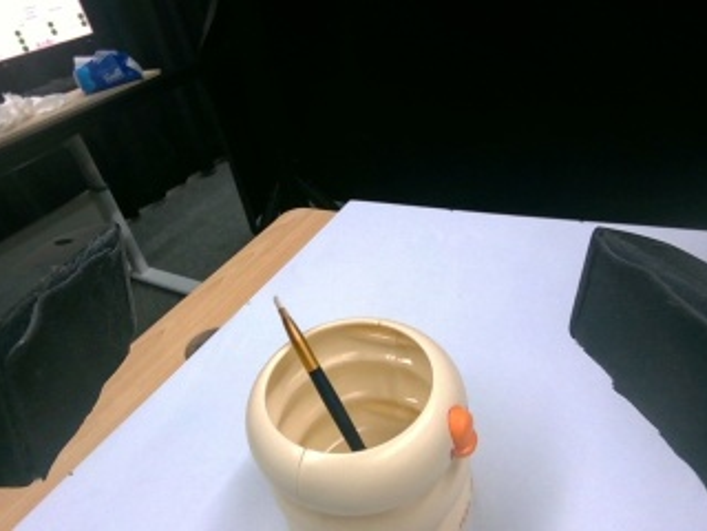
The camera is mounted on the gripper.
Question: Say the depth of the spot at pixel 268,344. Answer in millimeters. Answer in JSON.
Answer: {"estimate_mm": 405}

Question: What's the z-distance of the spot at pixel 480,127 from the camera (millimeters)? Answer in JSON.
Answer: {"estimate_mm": 952}

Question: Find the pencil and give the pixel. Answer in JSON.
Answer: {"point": [319, 375]}

